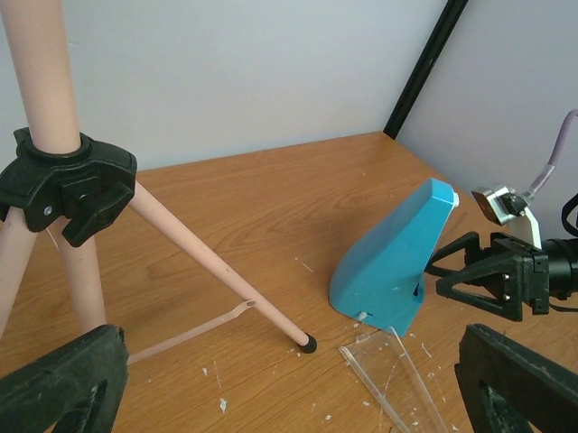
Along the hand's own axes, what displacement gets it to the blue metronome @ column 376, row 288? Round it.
Go 10 centimeters right, 19 centimeters down and 28 centimeters forward.
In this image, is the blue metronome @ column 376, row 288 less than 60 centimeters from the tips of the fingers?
yes
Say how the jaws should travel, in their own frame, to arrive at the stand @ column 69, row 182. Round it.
The hand-frame displacement from the fingertips to the stand @ column 69, row 182 is 10 centimeters left, 2 centimeters up and 8 centimeters forward.
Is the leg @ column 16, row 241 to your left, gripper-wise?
yes
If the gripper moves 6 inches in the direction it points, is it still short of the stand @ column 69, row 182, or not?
no
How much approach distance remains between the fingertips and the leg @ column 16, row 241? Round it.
I'd say 6 centimeters.
